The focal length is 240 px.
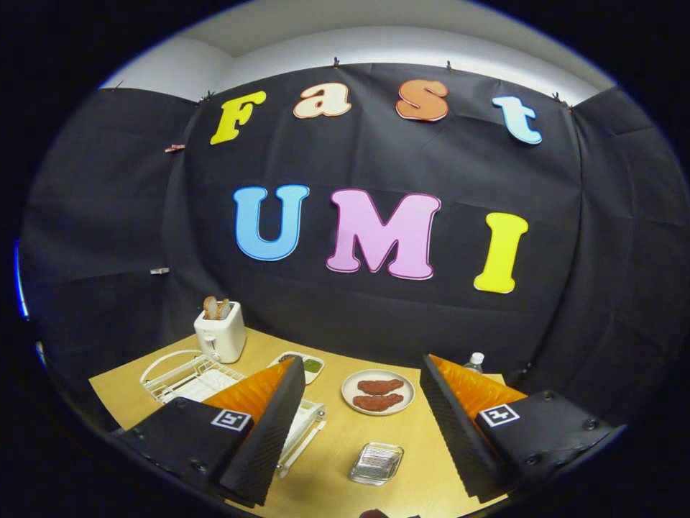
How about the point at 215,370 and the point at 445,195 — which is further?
the point at 445,195

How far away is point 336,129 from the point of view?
2.356 feet

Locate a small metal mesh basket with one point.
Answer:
(376, 462)

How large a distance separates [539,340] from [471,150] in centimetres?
85.0

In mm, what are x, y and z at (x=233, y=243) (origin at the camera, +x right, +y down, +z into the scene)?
(-454, -75, 880)

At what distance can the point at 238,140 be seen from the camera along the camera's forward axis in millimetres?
829

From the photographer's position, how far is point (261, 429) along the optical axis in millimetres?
61

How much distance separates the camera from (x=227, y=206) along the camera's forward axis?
0.87 meters

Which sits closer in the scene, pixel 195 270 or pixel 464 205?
pixel 464 205

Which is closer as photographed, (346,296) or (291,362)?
(291,362)

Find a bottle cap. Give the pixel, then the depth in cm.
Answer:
[476, 360], 40.9 cm

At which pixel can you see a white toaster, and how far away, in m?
(221, 334), 0.582 m

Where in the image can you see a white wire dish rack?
[182, 374]

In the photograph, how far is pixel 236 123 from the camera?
0.82 meters

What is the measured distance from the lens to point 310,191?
2.527 ft

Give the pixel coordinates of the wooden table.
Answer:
[329,475]

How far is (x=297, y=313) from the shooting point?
33.22 inches

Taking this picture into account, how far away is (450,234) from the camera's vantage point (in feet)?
2.23

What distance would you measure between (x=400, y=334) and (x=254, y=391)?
2.416 feet

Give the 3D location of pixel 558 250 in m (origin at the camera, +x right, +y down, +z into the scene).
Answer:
(0.753, -0.046, 0.579)

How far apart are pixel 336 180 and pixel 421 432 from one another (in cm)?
85.5

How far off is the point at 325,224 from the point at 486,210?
0.53 m

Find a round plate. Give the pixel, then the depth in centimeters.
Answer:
(377,392), 52.0 centimeters
